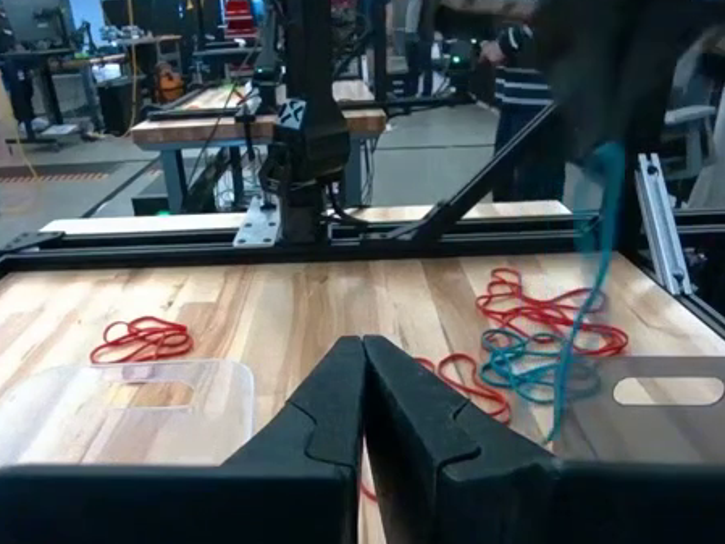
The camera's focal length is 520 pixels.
Q: Please compute the straight-line distance between point (10, 52) and point (280, 133).
a. 931 centimetres
b. 456 centimetres
c. 223 centimetres
d. 109 centimetres
A: b. 456 centimetres
Q: depth of point (10, 52)
a. 388 centimetres
b. 848 centimetres
A: a. 388 centimetres
Q: Estimate how far from the lens point (609, 506) is.
a. 4 centimetres
b. 8 centimetres
A: a. 4 centimetres
Q: Point (368, 270): less than 30 centimetres from camera?
a. No
b. Yes
A: a. No
